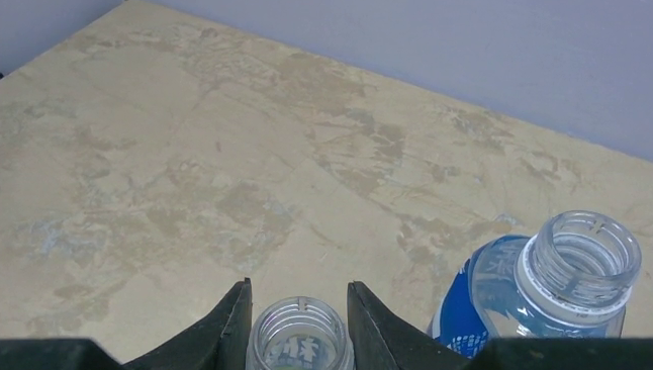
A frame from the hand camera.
<question>Estimate the camera's range to the point at (x=376, y=270). (in inches)</question>
<answer>14 in</answer>
<question>I need the actual distance from the point at (x=64, y=189) to the point at (x=468, y=43), not the on-screen one. (in inches)</question>
<answer>16 in</answer>
<question>Please verify whether the lens is less than 9.1 in from the point at (x=56, y=24).</question>
<answer>no</answer>
<question>Does the point at (x=468, y=43) appear closer to the camera than the point at (x=64, y=189) in this picture?</question>
<answer>no</answer>
